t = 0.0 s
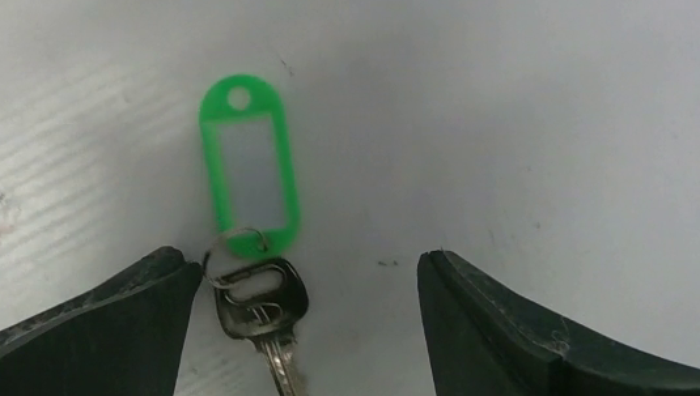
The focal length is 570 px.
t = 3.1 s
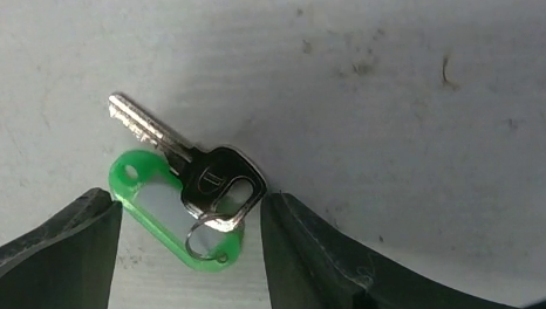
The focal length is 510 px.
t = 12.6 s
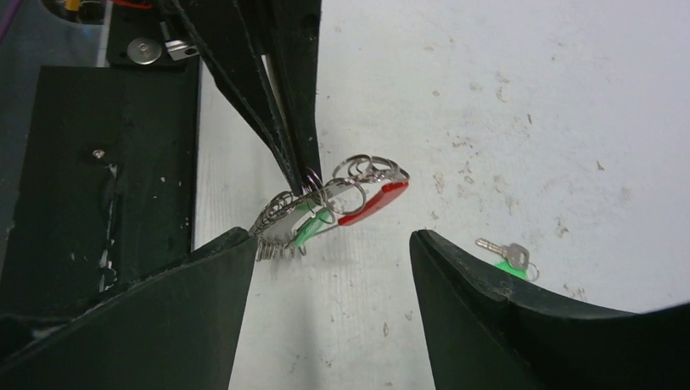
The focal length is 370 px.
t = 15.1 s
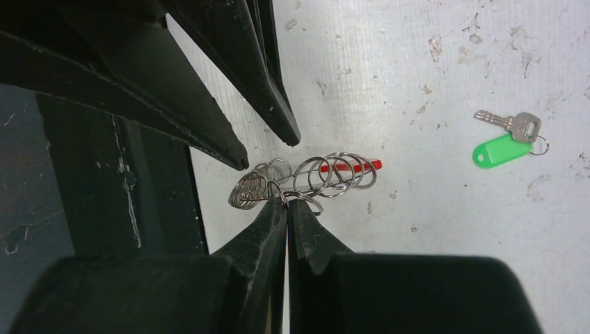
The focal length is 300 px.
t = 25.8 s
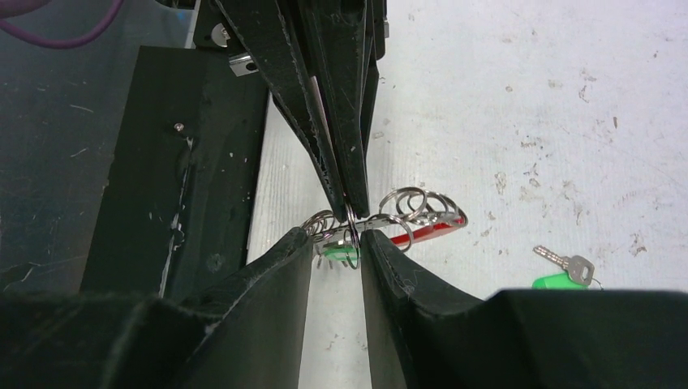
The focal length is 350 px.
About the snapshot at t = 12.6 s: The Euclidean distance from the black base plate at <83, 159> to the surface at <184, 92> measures 0.104 meters.
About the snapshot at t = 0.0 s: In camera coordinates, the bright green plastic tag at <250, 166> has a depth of 0.148 meters.
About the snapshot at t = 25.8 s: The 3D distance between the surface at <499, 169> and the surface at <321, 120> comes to 0.254 meters.
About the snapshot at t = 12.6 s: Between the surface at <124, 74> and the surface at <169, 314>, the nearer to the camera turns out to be the surface at <169, 314>.
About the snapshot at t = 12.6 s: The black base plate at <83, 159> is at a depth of 0.306 meters.
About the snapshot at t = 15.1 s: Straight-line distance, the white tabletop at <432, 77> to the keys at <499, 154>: 0.087 meters.
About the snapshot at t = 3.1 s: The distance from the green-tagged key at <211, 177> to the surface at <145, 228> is 0.036 meters.
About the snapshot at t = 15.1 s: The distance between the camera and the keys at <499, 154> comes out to 0.256 meters.
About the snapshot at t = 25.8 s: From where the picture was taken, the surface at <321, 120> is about 0.132 meters away.
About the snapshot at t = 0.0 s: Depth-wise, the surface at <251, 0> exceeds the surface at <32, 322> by 0.052 meters.
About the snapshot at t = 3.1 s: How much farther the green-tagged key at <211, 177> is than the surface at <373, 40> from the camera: 0.023 meters.
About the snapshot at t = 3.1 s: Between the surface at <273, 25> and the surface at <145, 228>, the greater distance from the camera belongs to the surface at <145, 228>.
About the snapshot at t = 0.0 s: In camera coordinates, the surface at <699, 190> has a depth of 0.186 meters.
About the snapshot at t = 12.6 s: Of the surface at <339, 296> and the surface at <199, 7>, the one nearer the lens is the surface at <199, 7>.
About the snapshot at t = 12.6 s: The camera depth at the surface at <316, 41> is 0.143 meters.
